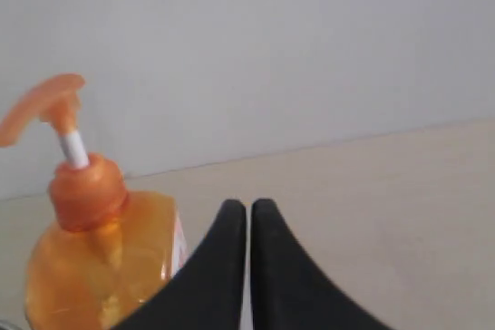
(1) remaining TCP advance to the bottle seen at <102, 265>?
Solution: 3.3 inches
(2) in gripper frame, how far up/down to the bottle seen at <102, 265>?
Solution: 3.1 inches down
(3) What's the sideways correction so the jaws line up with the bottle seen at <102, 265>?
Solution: 2.9 inches to the left
